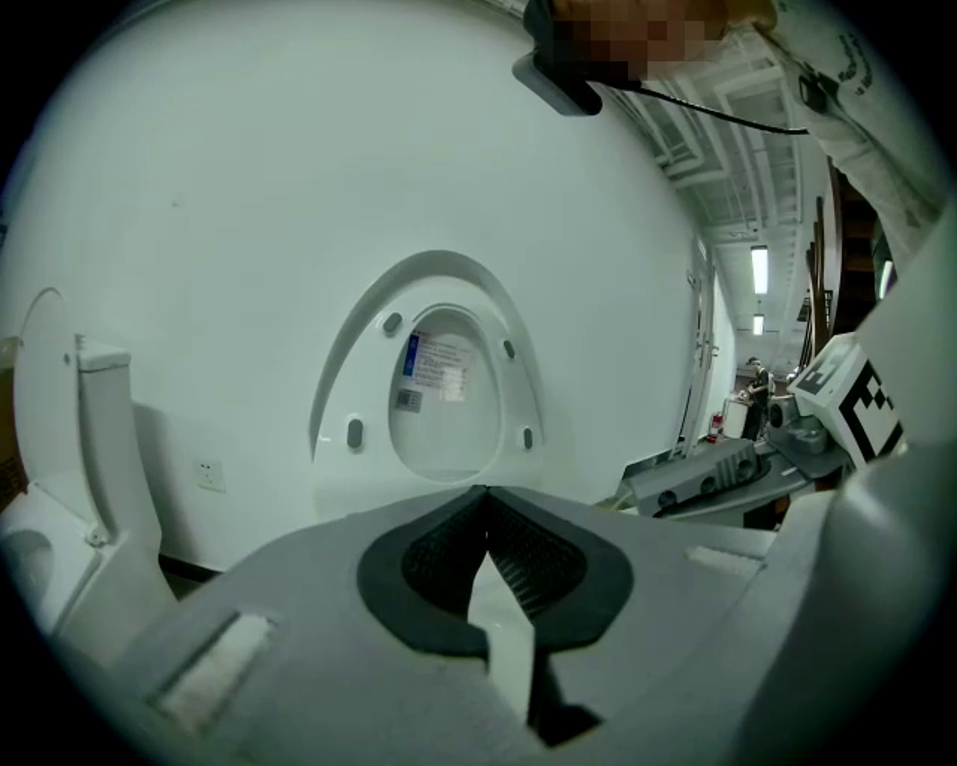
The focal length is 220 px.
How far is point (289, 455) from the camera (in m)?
0.40
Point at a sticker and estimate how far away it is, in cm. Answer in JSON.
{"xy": [437, 365], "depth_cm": 43.0}
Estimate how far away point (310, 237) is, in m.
0.34
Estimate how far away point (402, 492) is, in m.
0.29
